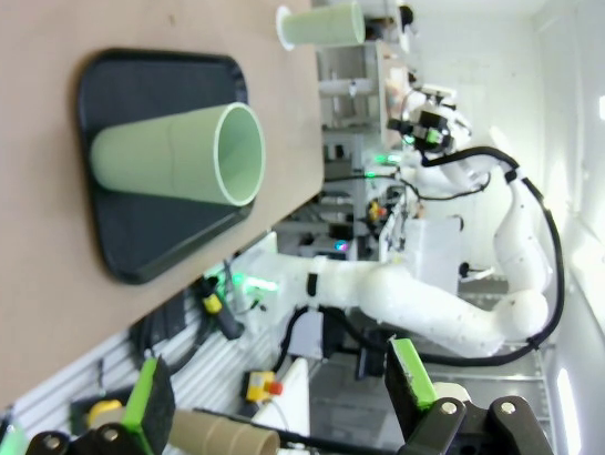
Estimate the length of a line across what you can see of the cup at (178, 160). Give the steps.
Physical size ≈ 7.2 cm
Opposite edges: (170, 116), (186, 197)
Apparent size = sqrt((186 - 170)^2 + (197 - 116)^2) = 83 px
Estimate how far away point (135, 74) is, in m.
0.432
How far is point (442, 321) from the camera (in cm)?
75.4
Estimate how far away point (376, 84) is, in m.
1.965
